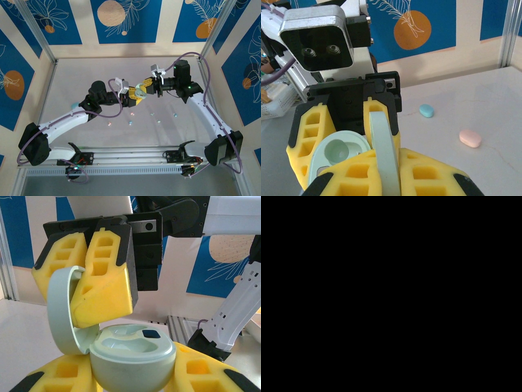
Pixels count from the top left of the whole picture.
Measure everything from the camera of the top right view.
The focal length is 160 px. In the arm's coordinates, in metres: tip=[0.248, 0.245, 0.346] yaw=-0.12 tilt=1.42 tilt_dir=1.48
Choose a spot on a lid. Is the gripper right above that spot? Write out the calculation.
Lid: pixel (383, 151)
Where the gripper would land: (392, 155)
Error right in the image ≈ 0.001 m
Error up in the image ≈ -0.015 m, after correcting for the viewing angle (in raw pixels, the point is above the landing spot)
Image right, in the arm's axes = (cos(yaw), sin(yaw)) = (cos(-0.12), sin(-0.12)) = (0.993, -0.120)
Image up, in the arm's axes = (-sin(yaw), cos(yaw)) = (0.120, 0.993)
Move = error right × image right + error up × image up = 0.001 × (0.993, -0.120) + (-0.015) × (0.120, 0.993) = (-0.001, -0.015) m
Target = tip + move = (0.248, 0.245) + (-0.001, -0.015) = (0.247, 0.230) m
Length of the move = √((-0.001)² + (-0.015)²) = 0.015 m
Lined up (within 0.02 m)? 0.015 < 0.02, so yes
